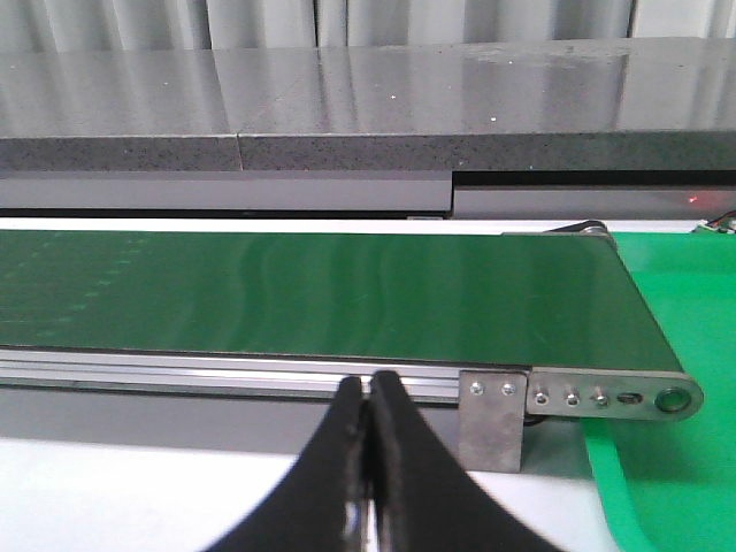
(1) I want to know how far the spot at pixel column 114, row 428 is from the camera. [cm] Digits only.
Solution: 35.9
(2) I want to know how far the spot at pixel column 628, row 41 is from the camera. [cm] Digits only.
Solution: 102.6
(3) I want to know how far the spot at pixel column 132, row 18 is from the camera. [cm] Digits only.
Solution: 116.3
